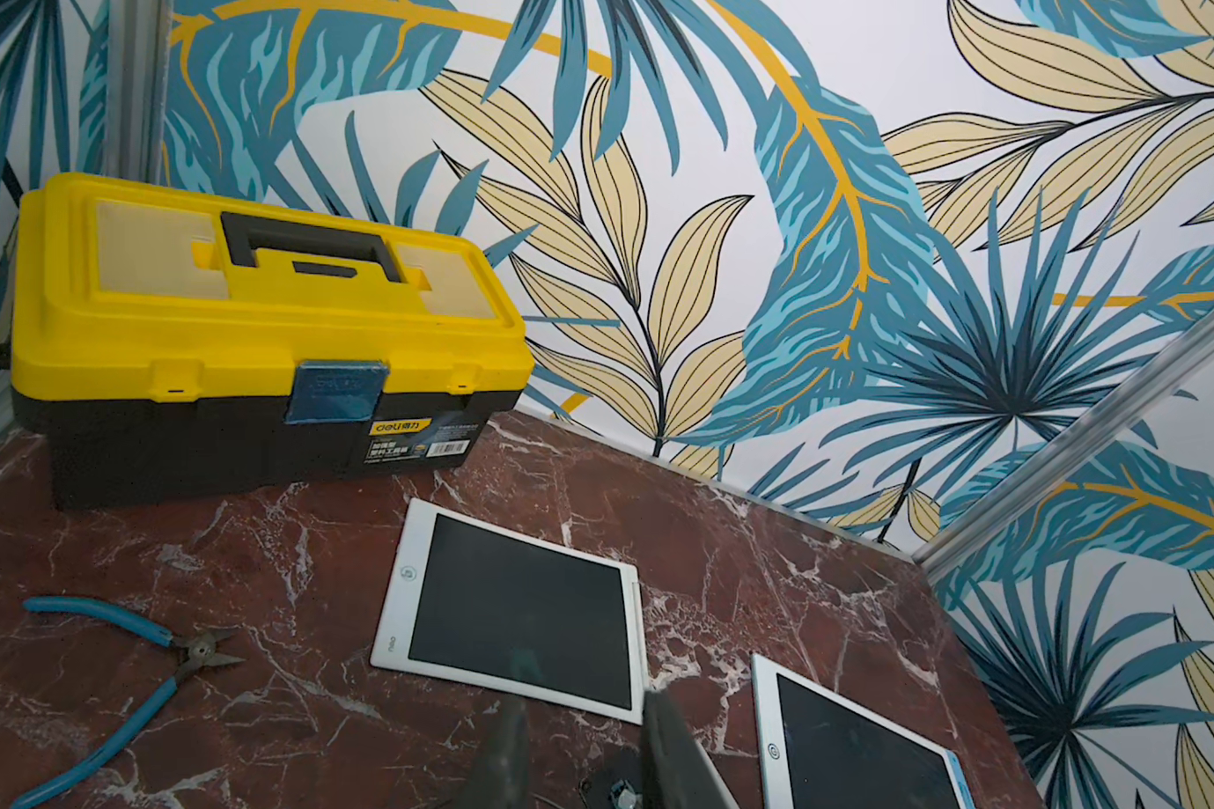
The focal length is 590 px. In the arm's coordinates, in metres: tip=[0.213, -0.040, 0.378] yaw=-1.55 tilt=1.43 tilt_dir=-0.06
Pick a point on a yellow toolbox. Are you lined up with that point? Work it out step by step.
Yellow toolbox: pixel (252, 314)
Going straight down, the gripper lands: below the image
Error right in the image ≈ -0.140 m
Error up in the image ≈ 0.296 m
Image right, in the arm's axes = (cos(yaw), sin(yaw)) = (cos(-1.55), sin(-1.55)) = (0.021, -1.000)
Image up, in the arm's axes = (-sin(yaw), cos(yaw)) = (1.000, 0.021)
Move = error right · image right + error up · image up = -0.140 · (0.021, -1.000) + 0.296 · (1.000, 0.021) = (0.293, 0.146) m
Goal = tip + move = (0.213, -0.040) + (0.293, 0.146) = (0.506, 0.106) m
Length of the move = √(0.293² + 0.146²) = 0.327 m
Lined up (within 0.02 m)? 0.327 ≥ 0.02, so no
